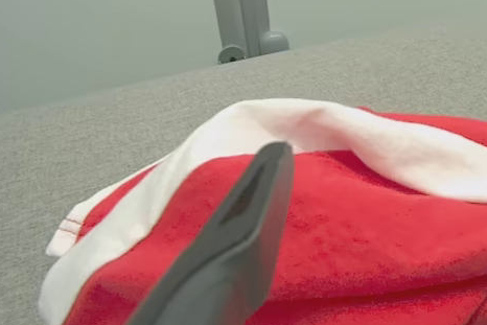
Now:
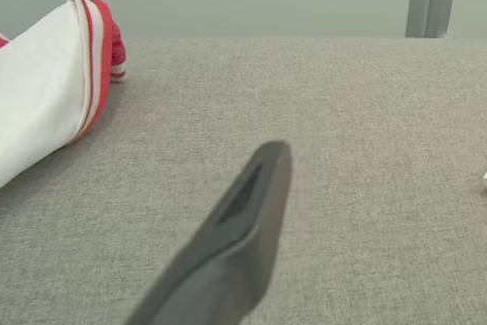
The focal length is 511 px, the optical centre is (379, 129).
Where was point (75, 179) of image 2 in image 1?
out of view
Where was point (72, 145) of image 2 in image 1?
out of view
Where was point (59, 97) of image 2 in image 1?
out of view
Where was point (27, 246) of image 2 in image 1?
out of view
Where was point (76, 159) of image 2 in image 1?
out of view
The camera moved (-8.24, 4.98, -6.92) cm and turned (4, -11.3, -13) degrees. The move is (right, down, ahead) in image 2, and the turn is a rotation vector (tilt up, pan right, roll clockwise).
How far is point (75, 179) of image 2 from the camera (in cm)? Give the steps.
Same point in image 1: out of view, so can't triangulate
Depth by eye ≈ 24.8 cm
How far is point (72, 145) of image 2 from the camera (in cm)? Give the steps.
Same point in image 1: out of view, so can't triangulate
Depth by eye ≈ 26.9 cm
